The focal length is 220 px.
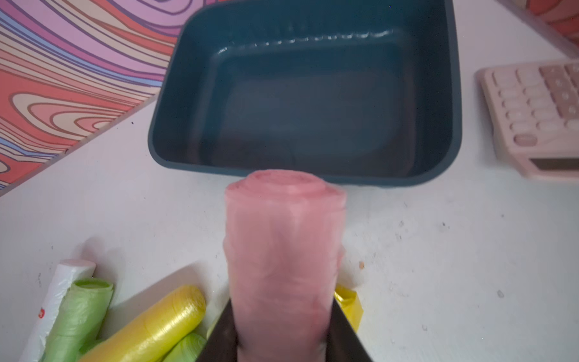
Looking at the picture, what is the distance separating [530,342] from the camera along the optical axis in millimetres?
212

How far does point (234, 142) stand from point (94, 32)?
270 millimetres

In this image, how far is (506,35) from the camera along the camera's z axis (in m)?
0.288

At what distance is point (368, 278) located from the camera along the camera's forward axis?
0.251 m

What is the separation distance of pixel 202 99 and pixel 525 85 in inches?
16.80

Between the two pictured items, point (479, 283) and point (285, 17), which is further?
point (285, 17)

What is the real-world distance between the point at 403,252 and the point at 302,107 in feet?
0.723

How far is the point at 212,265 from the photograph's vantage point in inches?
11.48

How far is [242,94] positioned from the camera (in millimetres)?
353

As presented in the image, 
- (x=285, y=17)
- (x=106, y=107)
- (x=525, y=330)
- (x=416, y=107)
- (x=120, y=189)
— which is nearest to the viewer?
(x=525, y=330)

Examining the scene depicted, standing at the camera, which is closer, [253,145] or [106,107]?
[253,145]

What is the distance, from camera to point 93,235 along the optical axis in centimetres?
34.9

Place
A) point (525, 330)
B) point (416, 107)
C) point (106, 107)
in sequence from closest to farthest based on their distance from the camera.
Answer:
point (525, 330), point (416, 107), point (106, 107)

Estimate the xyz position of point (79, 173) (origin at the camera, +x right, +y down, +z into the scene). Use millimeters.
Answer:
(-401, -14, 393)

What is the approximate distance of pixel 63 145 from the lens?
0.434m

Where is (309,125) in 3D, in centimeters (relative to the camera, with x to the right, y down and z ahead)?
(2.7, -7.5, 31.3)

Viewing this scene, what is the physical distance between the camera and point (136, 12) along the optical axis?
0.319 m

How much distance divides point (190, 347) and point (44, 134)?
0.485 metres

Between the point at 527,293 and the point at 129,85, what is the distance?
62.6cm

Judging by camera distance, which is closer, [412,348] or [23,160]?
[412,348]

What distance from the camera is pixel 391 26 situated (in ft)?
1.016

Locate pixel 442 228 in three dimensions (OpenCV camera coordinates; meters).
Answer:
(0.168, 0.049, 0.248)

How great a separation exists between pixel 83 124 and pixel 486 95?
67.0 cm
